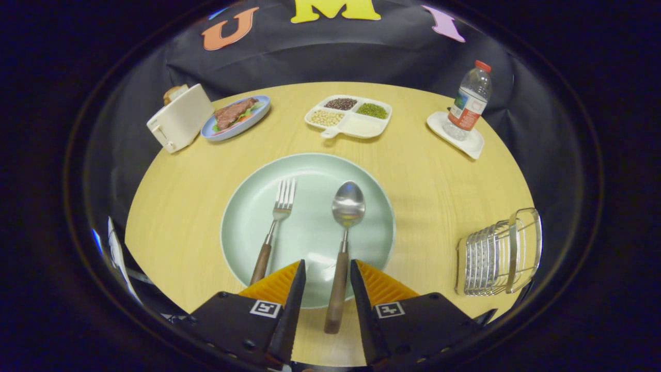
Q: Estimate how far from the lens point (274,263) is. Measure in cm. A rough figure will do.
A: 17 cm
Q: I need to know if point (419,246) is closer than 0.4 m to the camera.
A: yes
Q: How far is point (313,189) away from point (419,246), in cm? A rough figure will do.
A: 16 cm
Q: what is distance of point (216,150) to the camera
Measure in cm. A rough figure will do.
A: 29 cm
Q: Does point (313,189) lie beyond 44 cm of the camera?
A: no
